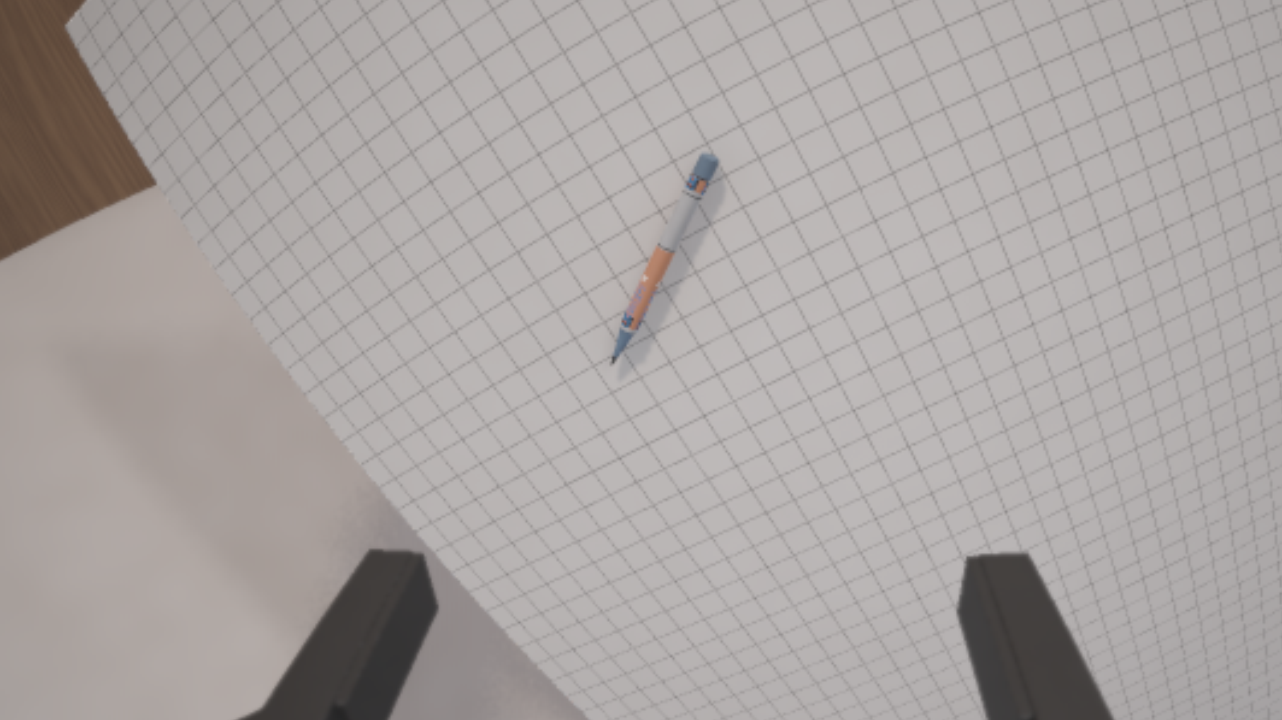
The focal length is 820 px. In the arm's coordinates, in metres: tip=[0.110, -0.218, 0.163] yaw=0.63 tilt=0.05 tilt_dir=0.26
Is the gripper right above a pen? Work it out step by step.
Pen: pixel (666, 249)
Going straight down, the gripper lands at: (708, 202)
Gap right in the image ~ -0.017 m
Gap up in the image ~ -0.017 m
Image right, in the arm's axes = (cos(yaw), sin(yaw)) = (cos(0.63), sin(0.63)) = (0.808, 0.589)
Image up, in the arm's axes = (-sin(yaw), cos(yaw)) = (-0.589, 0.808)
Move = gap right * image right + gap up * image up = -0.017 * (0.808, 0.589) + (-0.017) * (-0.589, 0.808) = (-0.004, -0.024) m
New position = tip + move = (0.110, -0.218) + (-0.004, -0.024) = (0.106, -0.242) m
Distance to move = sqrt((-0.004)**2 + (-0.024)**2) = 0.024 m
Lined up (within 0.02 m)? 0.024 >= 0.02, so no
